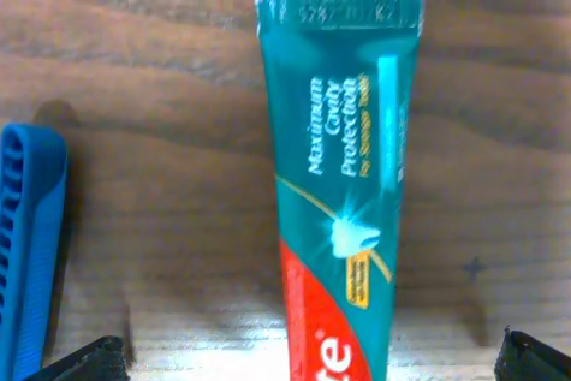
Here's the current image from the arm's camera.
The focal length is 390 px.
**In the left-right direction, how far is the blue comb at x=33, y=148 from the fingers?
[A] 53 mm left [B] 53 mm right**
[A] 53 mm left

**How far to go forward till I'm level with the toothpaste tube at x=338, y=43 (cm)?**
1.3 cm

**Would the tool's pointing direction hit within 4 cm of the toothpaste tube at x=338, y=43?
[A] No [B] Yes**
[A] No

